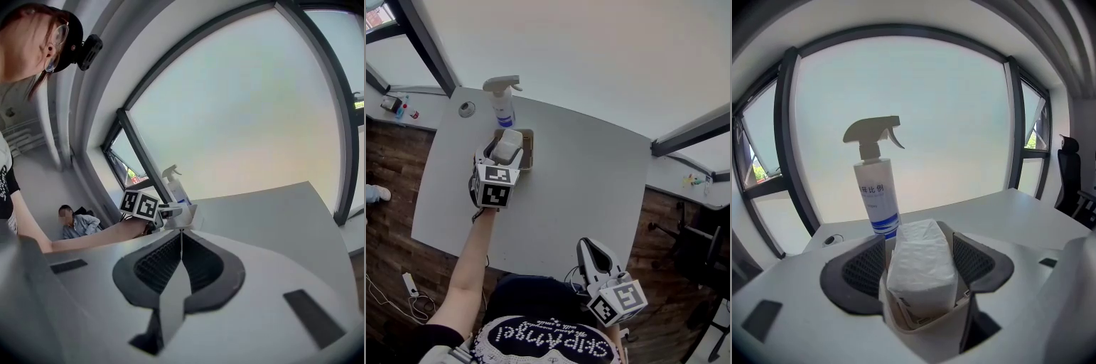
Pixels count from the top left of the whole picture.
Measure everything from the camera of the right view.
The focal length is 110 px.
The distance from the spray bottle near (x=876, y=192) to point (x=929, y=103) is 60.7 cm.
Point (x=829, y=211) and point (x=971, y=199) sit about 85.1 cm from each other.
Straight-line distance, point (x=992, y=125) to point (x=954, y=154): 40.1 cm.
Between the spray bottle near (x=876, y=192) and point (x=971, y=199), the lens is nearest to the spray bottle near (x=876, y=192).
In this image, the depth of point (x=829, y=211) is roughly 63.3 cm.
The camera sees point (x=929, y=103) at a depth of 52.6 cm.
Along the optical axis, point (x=954, y=154) lies beyond point (x=835, y=124) by 16.8 cm.
In this image, the depth of point (x=992, y=125) is roughly 62.1 cm.
